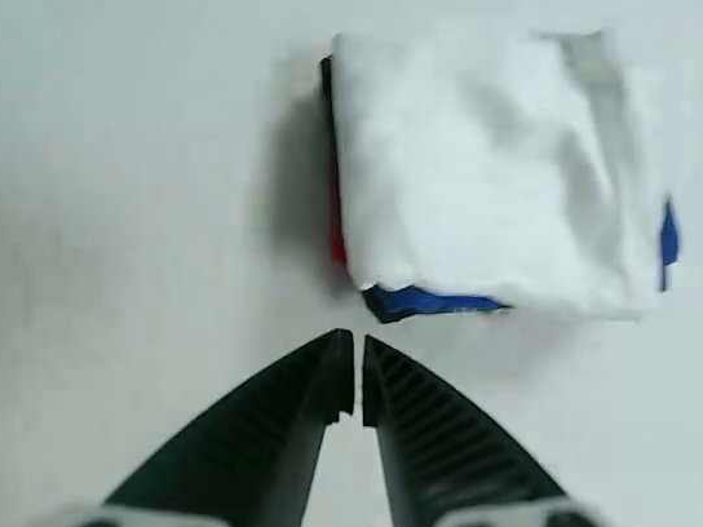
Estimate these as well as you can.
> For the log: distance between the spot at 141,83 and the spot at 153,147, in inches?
1.6
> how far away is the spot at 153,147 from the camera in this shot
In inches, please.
13.6
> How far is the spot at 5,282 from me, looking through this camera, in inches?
12.6
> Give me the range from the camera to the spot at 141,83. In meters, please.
0.353
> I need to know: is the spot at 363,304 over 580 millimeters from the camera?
no
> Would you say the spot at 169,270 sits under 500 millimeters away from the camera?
yes
